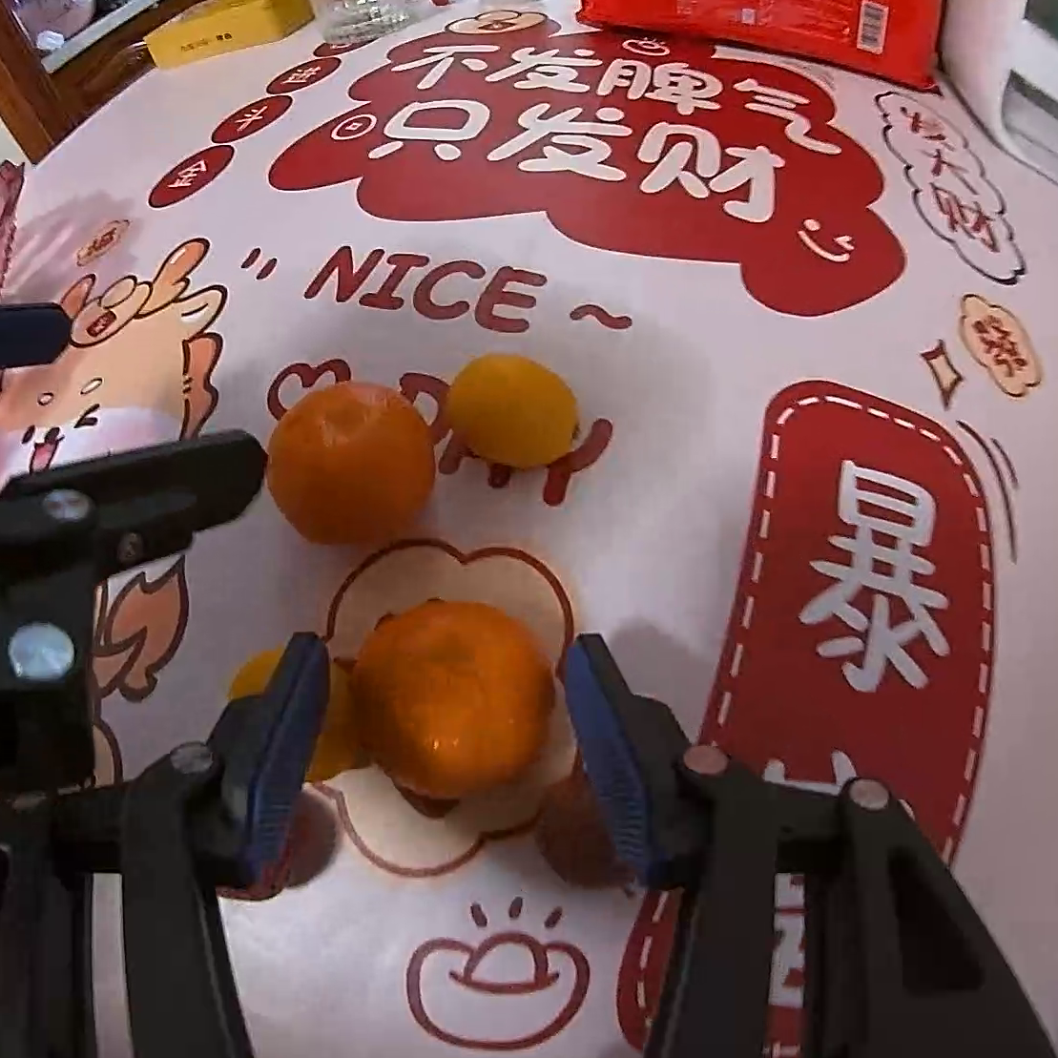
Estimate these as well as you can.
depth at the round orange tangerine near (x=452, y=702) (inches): 4.3
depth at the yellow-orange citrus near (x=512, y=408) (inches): 5.9
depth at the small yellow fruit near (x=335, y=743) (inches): 4.7
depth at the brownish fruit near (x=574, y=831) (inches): 4.3
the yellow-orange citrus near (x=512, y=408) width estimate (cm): 3.6
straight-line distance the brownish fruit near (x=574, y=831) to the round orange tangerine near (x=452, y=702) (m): 0.041
